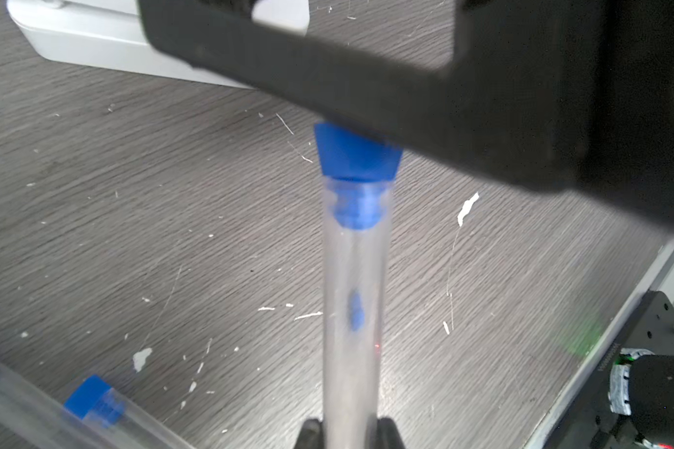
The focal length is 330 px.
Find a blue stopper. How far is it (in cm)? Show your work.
Position in the image: (91, 397)
Endpoints: (77, 388), (117, 420)
Apparent size = √((117 - 77)² + (420 - 388)²) = 51 px
Real size ≈ 2.2 cm
Depth = focal length × real size / apparent size = 330 × 2.2 / 51 = 14.2 cm
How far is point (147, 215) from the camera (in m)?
0.180
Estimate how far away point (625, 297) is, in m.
0.316
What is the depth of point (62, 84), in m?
0.178
